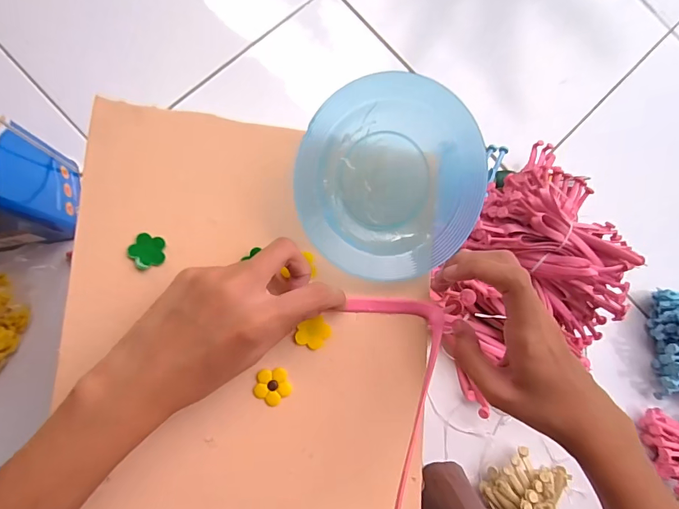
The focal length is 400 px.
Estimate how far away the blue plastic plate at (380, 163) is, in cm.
26.7
